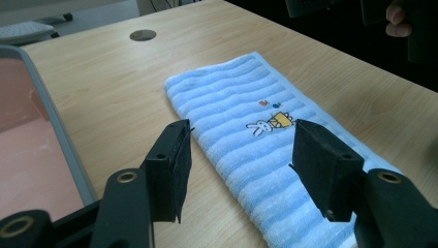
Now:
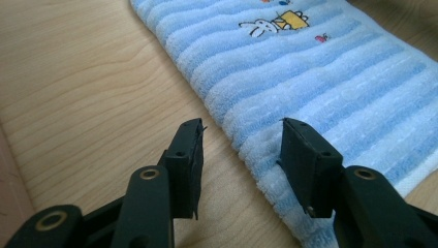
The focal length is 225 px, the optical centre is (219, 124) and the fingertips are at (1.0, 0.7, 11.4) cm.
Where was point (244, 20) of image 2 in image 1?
[249, 122]
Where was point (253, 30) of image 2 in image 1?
[255, 130]
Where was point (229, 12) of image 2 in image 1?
[239, 116]
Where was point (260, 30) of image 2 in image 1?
[260, 130]
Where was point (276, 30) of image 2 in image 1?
[271, 129]
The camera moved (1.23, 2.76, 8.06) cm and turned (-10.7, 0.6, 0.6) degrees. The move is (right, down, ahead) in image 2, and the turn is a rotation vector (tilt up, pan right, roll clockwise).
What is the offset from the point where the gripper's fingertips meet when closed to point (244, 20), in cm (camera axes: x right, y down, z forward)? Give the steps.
Match in image 1: (249, 122)
Lens distortion: small
Corrected for the turn = (249, 122) rotated by (10.7, -0.6, -0.6) degrees = (247, 79)
Disparity in y = 79 - 20 = 59 px
Pixels from centre = 79 - 124 = -45 px
Depth = (focal length · move down - pixels from centre · move ahead) / disparity = (225 · 2.76 - (-45) · 8.06) / 59 = (621 - (-362.7)) / 59 = 983.7 / 59 = 16.7 cm
Right of the camera = (x - centre x) · depth / focal length = (244 - 219) · 16.7 / 225 = 1.9 cm
Down from the camera = (y - centre y) · depth / focal length = (20 - 124) · 16.7 / 225 = -7.7 cm
Offset = (right, down, depth) - fingertips = (1.9, -7.7, 16.7) - (1.0, 0.7, 11.4) = (0.9, -8.4, 5.3) cm
Between the fingers? no
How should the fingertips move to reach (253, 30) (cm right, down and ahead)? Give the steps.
Match in image 1: (255, 130)
Lens distortion: small
Corrected for the turn = (255, 130) rotated by (10.7, -0.6, -0.6) degrees = (253, 87)
Disparity in y = 87 - 30 = 57 px
Pixels from centre = 87 - 124 = -37 px
Depth = (focal length · move down - pixels from centre · move ahead) / disparity = (225 · 2.76 - (-37) · 8.06) / 57 = (621 - (-298.22)) / 57 = 919.22 / 57 = 16.1 cm
Right of the camera = (x - centre x) · depth / focal length = (253 - 219) · 16.1 / 225 = 2.4 cm
Down from the camera = (y - centre y) · depth / focal length = (30 - 124) · 16.1 / 225 = -6.7 cm
Offset = (right, down, depth) - fingertips = (2.4, -6.7, 16.1) - (1.0, 0.7, 11.4) = (1.4, -7.4, 4.7) cm
Between the fingers? no
